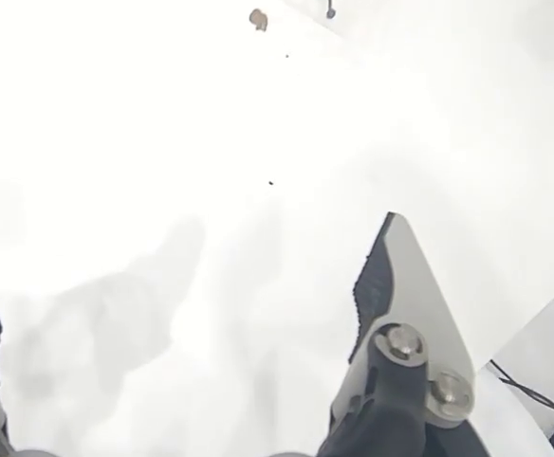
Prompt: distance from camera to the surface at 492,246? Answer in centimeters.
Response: Looks like 32 centimeters.

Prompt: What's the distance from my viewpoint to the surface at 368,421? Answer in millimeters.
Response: I'd estimate 80 millimeters.

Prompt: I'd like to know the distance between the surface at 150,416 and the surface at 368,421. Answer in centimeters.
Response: I'd say 16 centimeters.

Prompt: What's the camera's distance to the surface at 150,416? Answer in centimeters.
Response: It's 21 centimeters away.

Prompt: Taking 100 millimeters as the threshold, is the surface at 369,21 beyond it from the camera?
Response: Yes.

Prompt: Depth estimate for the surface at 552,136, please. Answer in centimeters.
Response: About 35 centimeters from the camera.

